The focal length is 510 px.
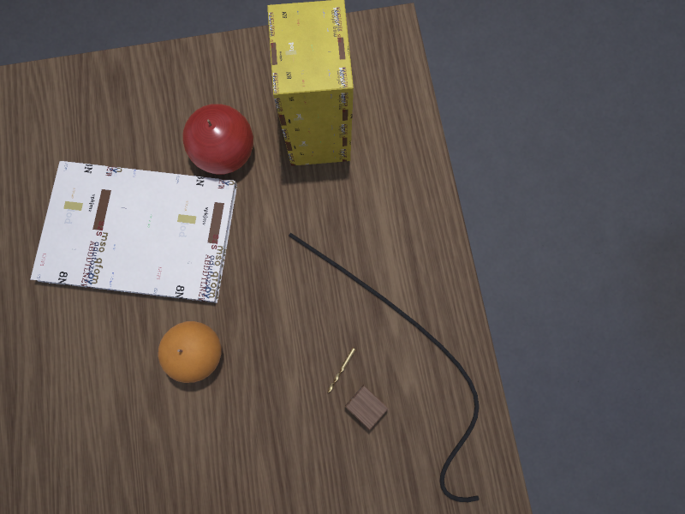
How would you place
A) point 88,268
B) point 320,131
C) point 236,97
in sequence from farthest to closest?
point 236,97 > point 88,268 > point 320,131

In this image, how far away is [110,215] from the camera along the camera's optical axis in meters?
0.600

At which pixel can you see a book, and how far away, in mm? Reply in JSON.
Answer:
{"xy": [136, 231], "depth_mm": 596}

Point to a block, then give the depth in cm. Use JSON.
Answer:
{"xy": [366, 407], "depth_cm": 55.0}

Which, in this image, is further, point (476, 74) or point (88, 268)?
point (476, 74)

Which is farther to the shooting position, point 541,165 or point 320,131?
point 541,165

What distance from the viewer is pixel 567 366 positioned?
1427mm

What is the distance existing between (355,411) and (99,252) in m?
0.343

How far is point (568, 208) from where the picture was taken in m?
1.522

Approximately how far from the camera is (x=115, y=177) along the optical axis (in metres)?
0.609

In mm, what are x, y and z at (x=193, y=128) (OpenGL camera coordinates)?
(-164, 142, -564)

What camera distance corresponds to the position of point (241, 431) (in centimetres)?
56.5

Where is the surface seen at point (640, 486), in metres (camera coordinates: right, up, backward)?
(0.792, -0.610, -1.363)

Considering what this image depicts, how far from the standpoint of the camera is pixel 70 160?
2.067 feet

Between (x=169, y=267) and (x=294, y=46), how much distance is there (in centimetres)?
28.2

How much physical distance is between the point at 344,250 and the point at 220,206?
15.5cm

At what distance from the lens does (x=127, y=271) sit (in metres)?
0.586

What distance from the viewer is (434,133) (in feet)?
2.094

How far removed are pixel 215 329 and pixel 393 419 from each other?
0.739 feet
